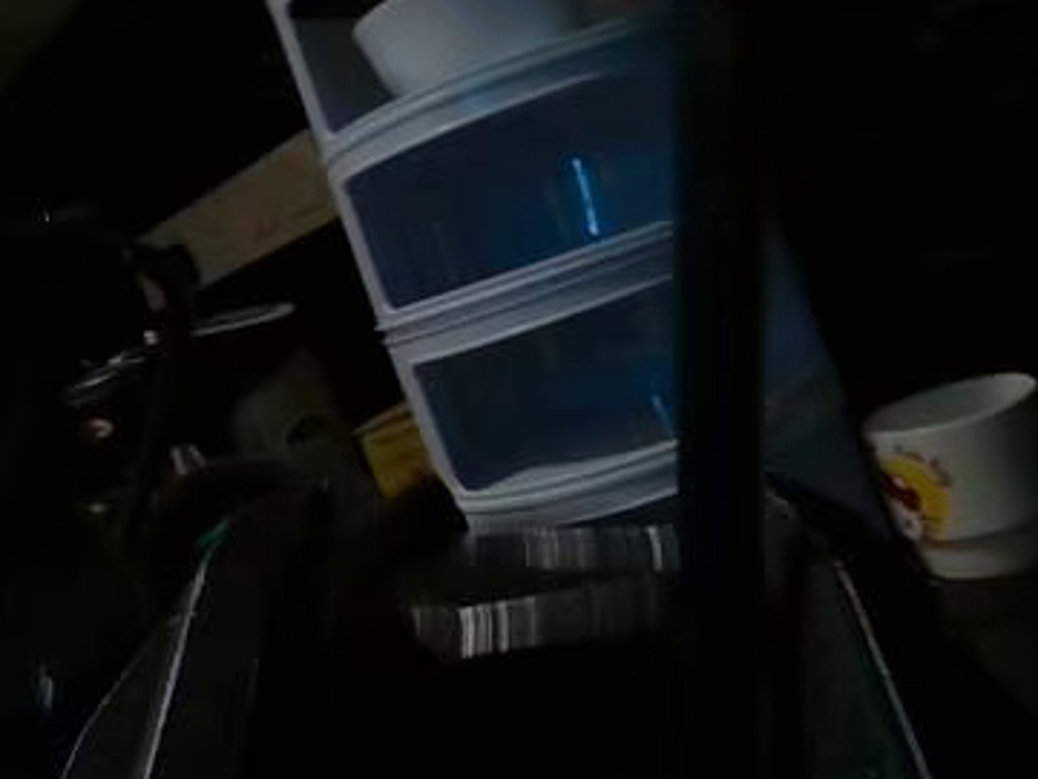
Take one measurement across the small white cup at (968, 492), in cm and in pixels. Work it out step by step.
Actual size ≈ 10.0 cm
Endpoints: (945, 387), (987, 575)
Size in pixels = sqrt((987 - 945)^2 + (575 - 387)^2) = 193 px
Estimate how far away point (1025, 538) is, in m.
0.55
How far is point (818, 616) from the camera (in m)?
0.08
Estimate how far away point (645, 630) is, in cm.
9.4
